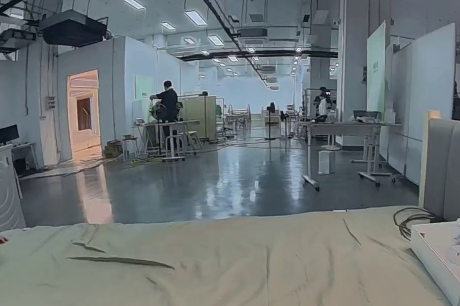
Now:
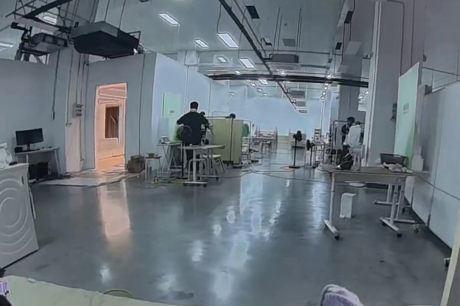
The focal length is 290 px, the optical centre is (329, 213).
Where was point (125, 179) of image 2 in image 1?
[103, 164]
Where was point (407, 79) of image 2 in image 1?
[375, 39]
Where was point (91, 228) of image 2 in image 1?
[74, 210]
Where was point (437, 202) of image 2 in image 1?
[411, 151]
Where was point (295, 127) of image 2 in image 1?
[268, 101]
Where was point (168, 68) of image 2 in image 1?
[137, 52]
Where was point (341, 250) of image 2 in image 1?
[323, 200]
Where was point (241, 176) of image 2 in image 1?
[218, 149]
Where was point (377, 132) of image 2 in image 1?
[349, 95]
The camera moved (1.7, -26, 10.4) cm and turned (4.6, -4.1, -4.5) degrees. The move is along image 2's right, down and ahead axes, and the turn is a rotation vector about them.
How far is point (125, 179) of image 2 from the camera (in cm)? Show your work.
Match in image 1: (103, 164)
Lens distortion: too large to triangulate
Estimated depth ≈ 525.4 cm
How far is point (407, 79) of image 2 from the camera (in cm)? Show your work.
Match in image 1: (375, 39)
Lens distortion: too large to triangulate
Estimated depth ≈ 384.6 cm
